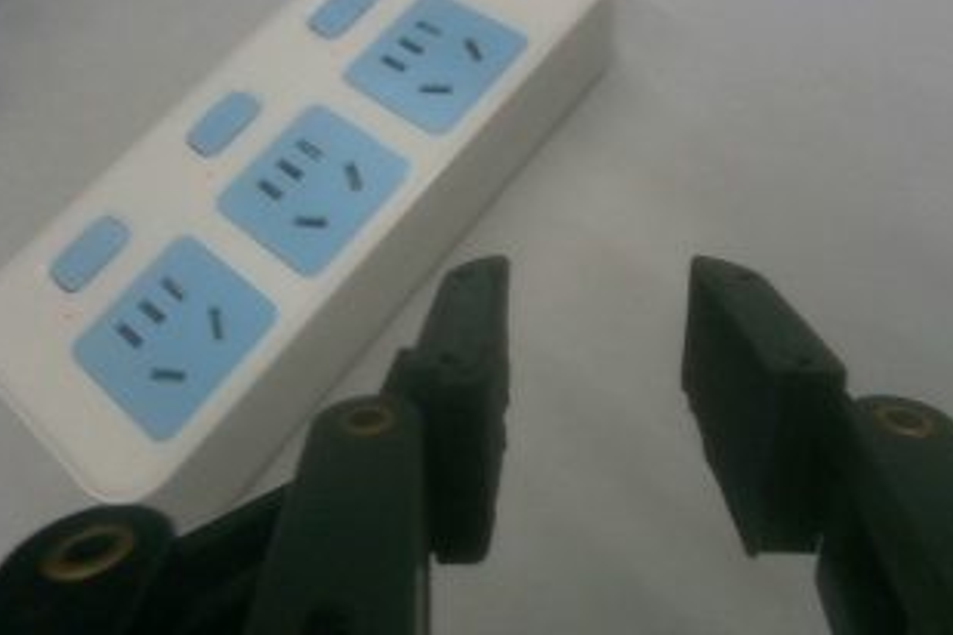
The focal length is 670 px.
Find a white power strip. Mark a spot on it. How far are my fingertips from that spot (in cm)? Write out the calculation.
Where the fingertips would meet: pixel (591, 303), depth ≈ 11.2 cm
White power strip: pixel (171, 328), depth ≈ 13.9 cm
Ahead = object depth − fingertip depth = 13.9 − 11.2 = 2.7 cm
Right of the fingertips ≈ -8.5 cm
Down from the fingertips ≈ 0.7 cm
Distance = √(ahead² + right² + down²) = √(2.7² + (-8.5)² + 0.7²) = 8.9 cm
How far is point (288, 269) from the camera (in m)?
0.142
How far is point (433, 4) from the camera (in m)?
0.169
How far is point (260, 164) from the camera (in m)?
0.154
